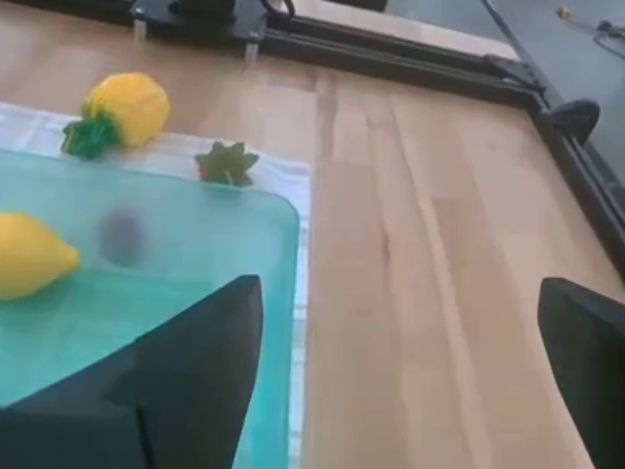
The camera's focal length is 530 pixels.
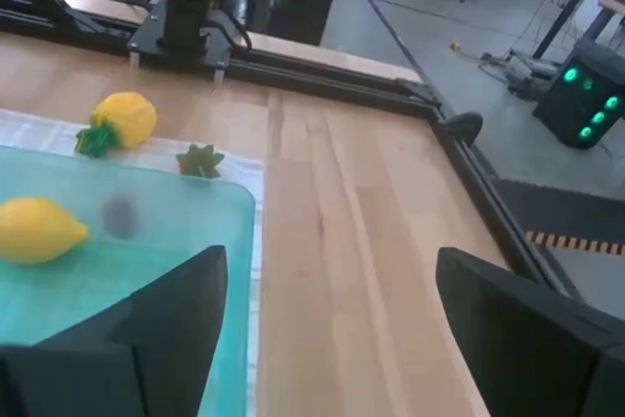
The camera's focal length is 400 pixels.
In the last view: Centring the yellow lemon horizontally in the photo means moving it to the right.
